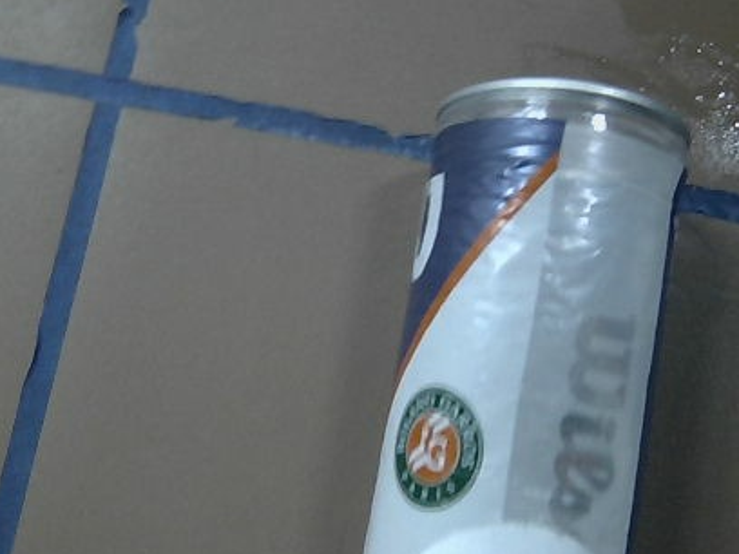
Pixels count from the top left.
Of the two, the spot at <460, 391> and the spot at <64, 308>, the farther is the spot at <64, 308>.
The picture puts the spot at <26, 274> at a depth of 300 mm.
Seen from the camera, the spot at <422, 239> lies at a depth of 237 mm.
